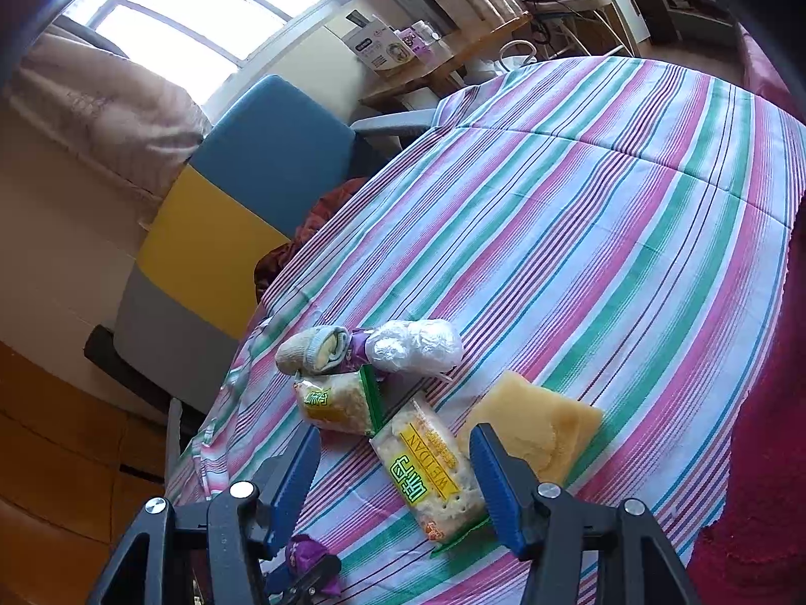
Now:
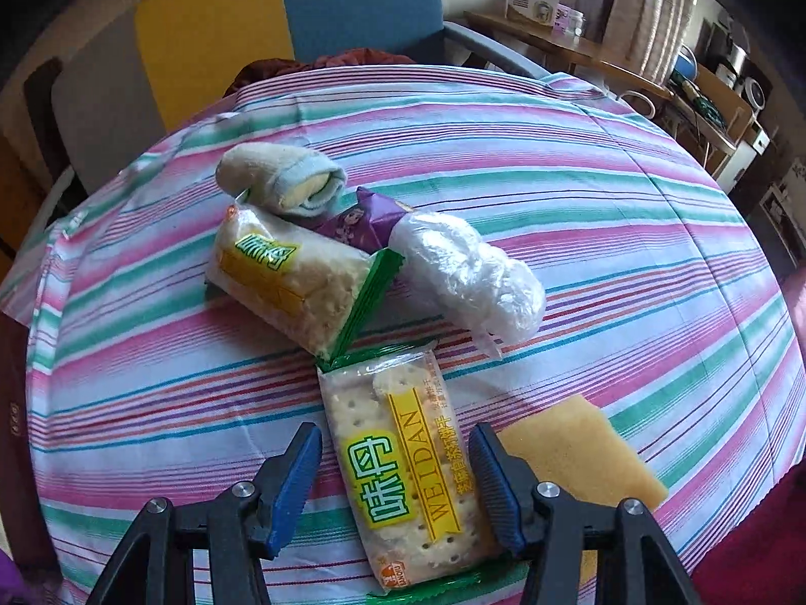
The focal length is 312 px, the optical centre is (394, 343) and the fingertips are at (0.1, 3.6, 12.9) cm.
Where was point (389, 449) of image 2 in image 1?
[407, 460]
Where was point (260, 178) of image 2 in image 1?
[299, 361]
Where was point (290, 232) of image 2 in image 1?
[328, 380]
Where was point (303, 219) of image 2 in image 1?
[335, 367]
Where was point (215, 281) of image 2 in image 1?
[310, 425]
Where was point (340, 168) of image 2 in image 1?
[336, 327]
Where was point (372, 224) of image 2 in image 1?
[356, 354]
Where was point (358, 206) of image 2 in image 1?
[349, 347]
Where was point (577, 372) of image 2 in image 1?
[517, 353]
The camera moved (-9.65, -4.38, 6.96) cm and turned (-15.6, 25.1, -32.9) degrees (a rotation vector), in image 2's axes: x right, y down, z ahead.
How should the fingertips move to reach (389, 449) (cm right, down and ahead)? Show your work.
In image 1: (407, 460)
Lens distortion: small
With the camera's turn undone = (407, 460) rotated by (15.6, -25.1, 32.9) degrees = (226, 329)
Shift in x = 226 - 389 = -163 px
Pixels from centre = 226 - 394 = -168 px
Depth = (focal length × move right - pixels from centre × move ahead) / shift = (312 × (-9.65) - (-168) × 6.96) / (-163) = (-3010.8 - (-1169.28)) / (-163) = -1841.52 / (-163) = 11.3 cm
Right of the camera ≈ -0.2 cm
Down from the camera ≈ 4.0 cm
Offset = (right, down, depth) - fingertips = (-0.2, 4.0, 11.3) - (0.1, 3.6, 12.9) = (-0.3, 0.4, -1.6) cm
If I closed now, would that point be between the fingertips? yes
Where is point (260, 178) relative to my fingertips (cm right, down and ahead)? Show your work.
In image 1: (299, 361)
Lens distortion: too large to triangulate
Estimated depth ≈ 14.2 cm
Right of the camera ≈ -7.3 cm
Down from the camera ≈ -9.1 cm
Offset = (right, down, depth) - fingertips = (-7.3, -9.1, 14.2) - (0.1, 3.6, 12.9) = (-7.4, -12.7, 1.3) cm
If I closed now, would that point be between the fingertips? no
